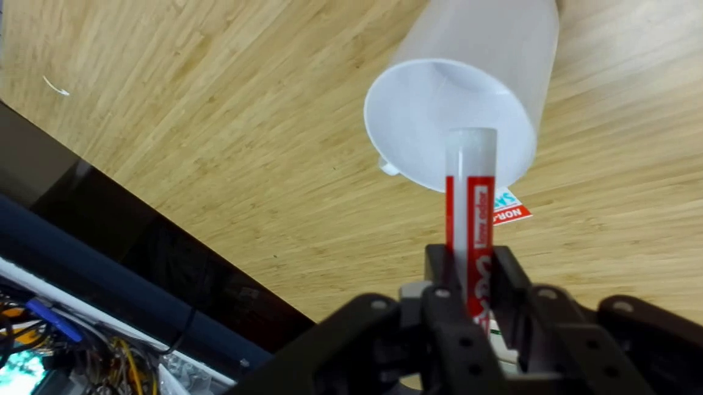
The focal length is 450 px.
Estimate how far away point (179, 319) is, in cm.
74.6
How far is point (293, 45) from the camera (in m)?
0.283
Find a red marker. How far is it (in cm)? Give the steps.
Pixel: (470, 142)
Edges: (446, 230), (492, 230)
Span in the image = 492 − 446 = 46 px
True span ≈ 1.6 cm
Distance = focal length × true span ÷ span in the image = 450 × 1.6 ÷ 46 = 15.7 cm
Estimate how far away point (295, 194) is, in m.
0.436
